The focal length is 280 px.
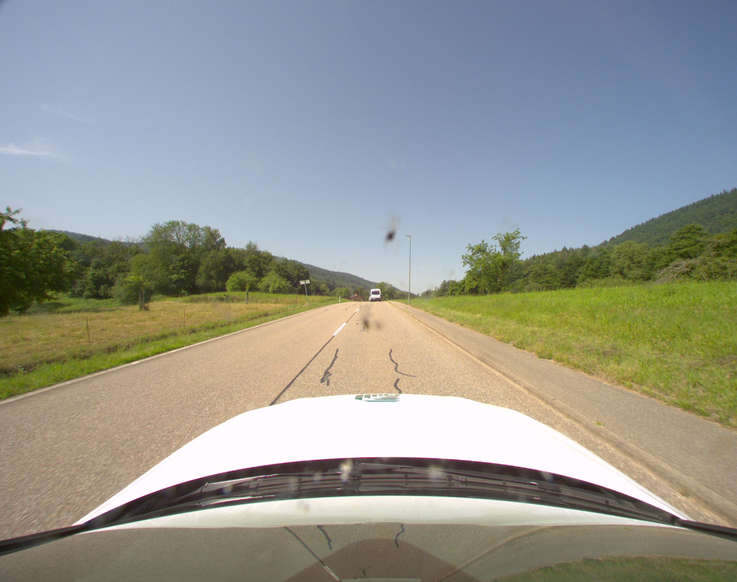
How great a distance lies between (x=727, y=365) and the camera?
3.69 metres

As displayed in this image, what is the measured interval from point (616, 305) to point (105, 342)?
1445 cm

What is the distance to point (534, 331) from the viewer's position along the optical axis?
7.72 meters

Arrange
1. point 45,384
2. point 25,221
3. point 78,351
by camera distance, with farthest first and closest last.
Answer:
point 25,221 > point 78,351 > point 45,384

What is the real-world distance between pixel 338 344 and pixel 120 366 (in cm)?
480

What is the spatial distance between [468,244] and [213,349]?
981 inches

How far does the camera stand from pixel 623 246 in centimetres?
6410

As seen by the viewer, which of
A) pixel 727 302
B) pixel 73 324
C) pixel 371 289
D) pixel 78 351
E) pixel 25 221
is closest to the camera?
pixel 727 302

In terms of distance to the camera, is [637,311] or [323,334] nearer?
[637,311]

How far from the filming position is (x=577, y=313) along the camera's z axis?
7.96m

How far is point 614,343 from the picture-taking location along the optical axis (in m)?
5.32

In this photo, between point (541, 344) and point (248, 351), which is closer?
point (541, 344)

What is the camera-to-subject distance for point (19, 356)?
246 inches

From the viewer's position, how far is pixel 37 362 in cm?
636

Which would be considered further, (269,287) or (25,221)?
(269,287)

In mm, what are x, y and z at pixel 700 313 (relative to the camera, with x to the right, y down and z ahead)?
(6020, 429, 5077)

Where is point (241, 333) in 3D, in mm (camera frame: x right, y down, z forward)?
(-4885, 1614, 10170)

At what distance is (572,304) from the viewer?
9.07m

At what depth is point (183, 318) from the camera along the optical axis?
13396mm

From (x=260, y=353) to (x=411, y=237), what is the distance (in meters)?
25.6

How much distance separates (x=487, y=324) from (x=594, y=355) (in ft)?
15.7

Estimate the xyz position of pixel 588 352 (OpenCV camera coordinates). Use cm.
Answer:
(417, 120, 534)

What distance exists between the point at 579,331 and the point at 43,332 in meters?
15.2
